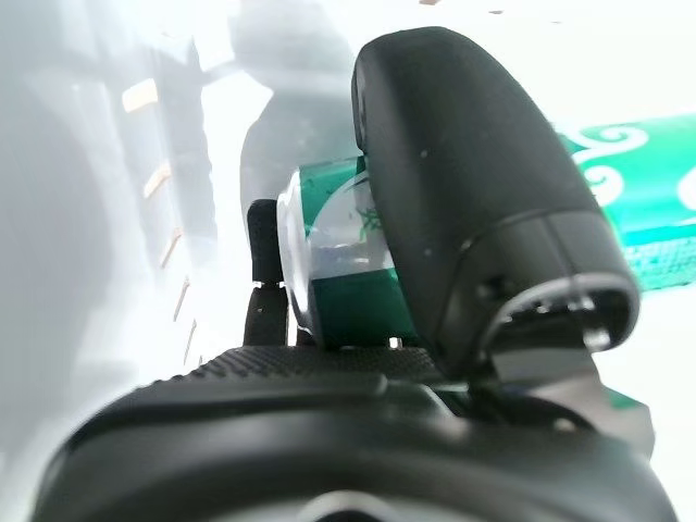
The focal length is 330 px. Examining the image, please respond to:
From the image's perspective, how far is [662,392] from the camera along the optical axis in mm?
200

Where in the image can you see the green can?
(359, 272)

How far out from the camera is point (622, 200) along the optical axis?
0.269 feet

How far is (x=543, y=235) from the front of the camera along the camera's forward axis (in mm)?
46

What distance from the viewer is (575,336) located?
0.167 feet

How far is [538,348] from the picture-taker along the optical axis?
0.051 metres
